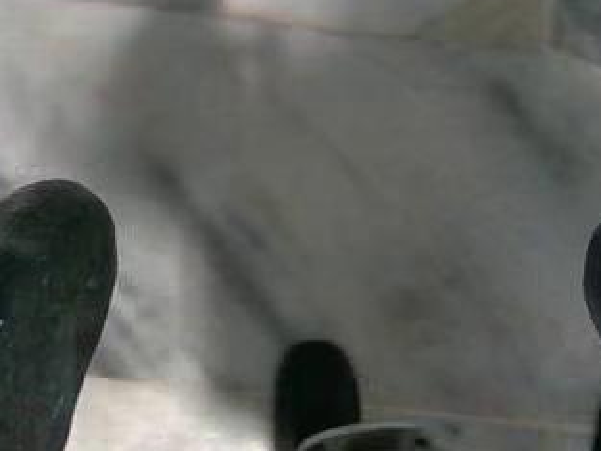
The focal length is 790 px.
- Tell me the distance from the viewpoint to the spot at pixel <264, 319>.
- About 25.2 inches
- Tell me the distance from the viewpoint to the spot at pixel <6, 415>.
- About 2.7 inches
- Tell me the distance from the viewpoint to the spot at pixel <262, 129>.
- About 25.7 inches
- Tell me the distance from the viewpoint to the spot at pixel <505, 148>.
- About 26.2 inches
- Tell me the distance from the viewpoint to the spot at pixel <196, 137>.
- About 25.6 inches
